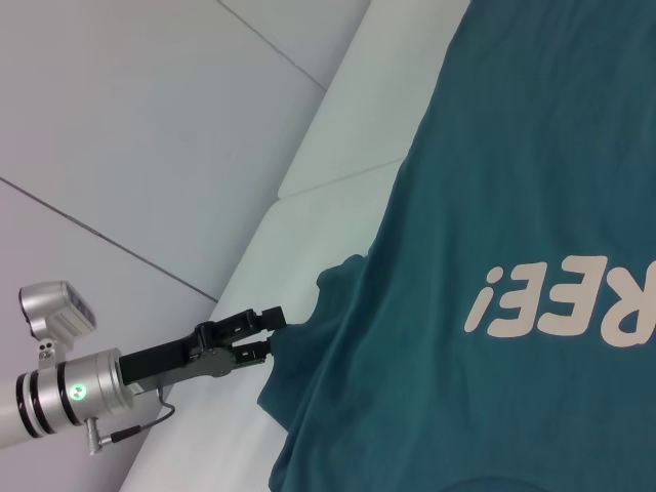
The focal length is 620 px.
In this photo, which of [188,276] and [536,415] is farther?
[188,276]

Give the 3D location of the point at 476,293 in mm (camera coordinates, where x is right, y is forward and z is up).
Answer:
(100, 438, -32)

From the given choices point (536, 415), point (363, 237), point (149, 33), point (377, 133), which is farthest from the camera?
point (149, 33)

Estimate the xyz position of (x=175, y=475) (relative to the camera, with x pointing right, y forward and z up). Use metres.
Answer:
(-0.174, 0.689, -0.249)

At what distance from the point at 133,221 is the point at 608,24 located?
2.072 feet

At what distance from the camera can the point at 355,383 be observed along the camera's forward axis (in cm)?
49.1

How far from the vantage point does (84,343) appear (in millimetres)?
828

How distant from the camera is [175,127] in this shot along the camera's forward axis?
0.891m

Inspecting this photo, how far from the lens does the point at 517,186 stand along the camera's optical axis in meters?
0.467

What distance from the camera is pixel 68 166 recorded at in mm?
820

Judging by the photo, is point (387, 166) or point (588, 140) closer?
point (588, 140)

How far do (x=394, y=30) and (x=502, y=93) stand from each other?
0.394m

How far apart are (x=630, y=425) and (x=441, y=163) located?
0.323 m

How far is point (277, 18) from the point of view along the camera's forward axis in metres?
0.976

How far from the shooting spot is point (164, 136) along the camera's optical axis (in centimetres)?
88.3

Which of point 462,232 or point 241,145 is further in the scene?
point 241,145

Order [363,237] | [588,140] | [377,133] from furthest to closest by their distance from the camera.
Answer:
[377,133]
[363,237]
[588,140]

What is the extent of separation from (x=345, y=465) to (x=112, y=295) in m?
0.516

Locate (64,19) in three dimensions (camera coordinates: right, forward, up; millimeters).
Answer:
(-354, 822, 300)

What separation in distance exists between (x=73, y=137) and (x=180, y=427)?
15.79 inches

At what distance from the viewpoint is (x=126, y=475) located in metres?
0.836

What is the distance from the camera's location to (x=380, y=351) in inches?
19.32

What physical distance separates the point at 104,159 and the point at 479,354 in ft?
2.050
